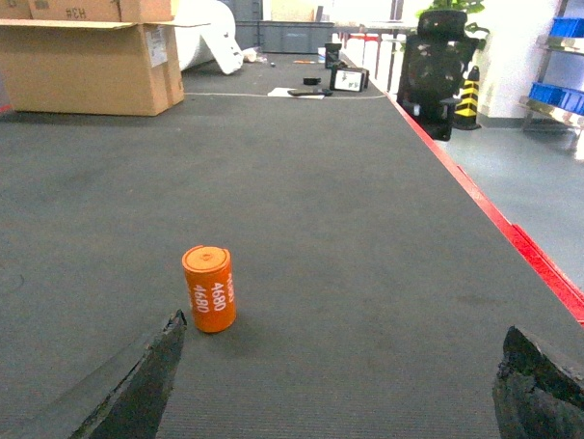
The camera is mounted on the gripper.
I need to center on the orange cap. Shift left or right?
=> left
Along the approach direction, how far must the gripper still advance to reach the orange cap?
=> around 8.7 inches
